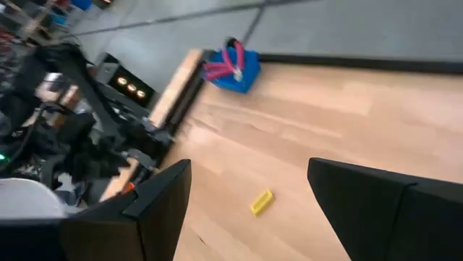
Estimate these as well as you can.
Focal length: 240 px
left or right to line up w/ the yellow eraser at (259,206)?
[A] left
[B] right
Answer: [B] right
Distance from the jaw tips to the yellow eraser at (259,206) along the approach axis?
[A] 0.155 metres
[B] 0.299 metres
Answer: [B] 0.299 metres
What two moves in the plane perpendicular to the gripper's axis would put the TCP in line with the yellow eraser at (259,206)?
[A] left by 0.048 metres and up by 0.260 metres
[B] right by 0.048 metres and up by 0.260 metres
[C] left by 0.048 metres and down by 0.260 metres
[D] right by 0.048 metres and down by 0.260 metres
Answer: [D] right by 0.048 metres and down by 0.260 metres
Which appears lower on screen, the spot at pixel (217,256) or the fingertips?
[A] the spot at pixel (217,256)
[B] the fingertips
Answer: [A] the spot at pixel (217,256)
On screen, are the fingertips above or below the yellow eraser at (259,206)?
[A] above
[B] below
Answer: [A] above
